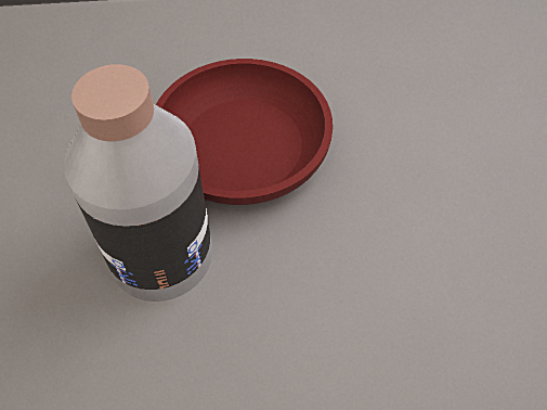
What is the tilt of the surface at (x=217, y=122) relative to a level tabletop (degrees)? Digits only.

0

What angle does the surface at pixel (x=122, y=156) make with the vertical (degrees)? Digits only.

32

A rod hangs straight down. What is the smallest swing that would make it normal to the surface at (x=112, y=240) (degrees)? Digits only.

90

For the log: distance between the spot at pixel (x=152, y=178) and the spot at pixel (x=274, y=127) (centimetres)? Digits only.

15.8

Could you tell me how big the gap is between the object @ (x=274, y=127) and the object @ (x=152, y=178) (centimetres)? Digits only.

0.5

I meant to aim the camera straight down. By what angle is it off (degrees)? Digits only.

33

